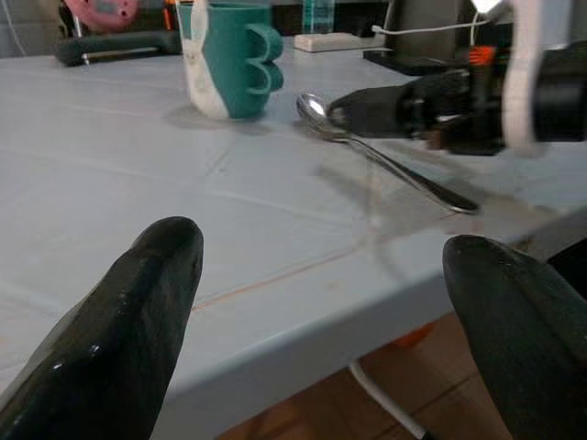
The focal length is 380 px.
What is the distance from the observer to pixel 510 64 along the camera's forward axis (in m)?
0.179

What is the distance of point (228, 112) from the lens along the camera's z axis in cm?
33.9

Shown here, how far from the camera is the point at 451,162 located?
0.927ft

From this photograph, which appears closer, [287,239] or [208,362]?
[208,362]

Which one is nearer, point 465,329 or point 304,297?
point 465,329

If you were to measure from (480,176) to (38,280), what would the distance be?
274mm

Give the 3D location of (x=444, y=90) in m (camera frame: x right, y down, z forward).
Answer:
(0.081, -0.070, 0.200)

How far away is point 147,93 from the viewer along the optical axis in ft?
1.425

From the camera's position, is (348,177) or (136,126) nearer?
(348,177)

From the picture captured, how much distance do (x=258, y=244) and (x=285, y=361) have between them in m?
0.065

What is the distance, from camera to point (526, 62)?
17.2cm

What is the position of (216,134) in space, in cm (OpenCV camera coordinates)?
(-6.8, -7.4, 32.6)

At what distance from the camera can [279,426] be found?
0.832 meters

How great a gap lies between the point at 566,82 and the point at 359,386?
0.870m

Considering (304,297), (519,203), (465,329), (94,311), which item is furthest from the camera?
(519,203)

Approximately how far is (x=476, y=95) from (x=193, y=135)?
0.226m

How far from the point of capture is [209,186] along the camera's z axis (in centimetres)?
24.5

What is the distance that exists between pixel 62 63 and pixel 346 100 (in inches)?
20.95

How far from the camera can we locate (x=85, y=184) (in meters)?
0.247

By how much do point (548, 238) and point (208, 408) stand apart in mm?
215

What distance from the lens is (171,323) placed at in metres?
0.078

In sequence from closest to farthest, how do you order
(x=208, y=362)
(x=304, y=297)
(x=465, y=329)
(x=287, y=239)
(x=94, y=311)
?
(x=94, y=311) → (x=465, y=329) → (x=208, y=362) → (x=304, y=297) → (x=287, y=239)

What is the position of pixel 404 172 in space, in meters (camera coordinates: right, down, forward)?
(0.077, -0.033, 0.261)
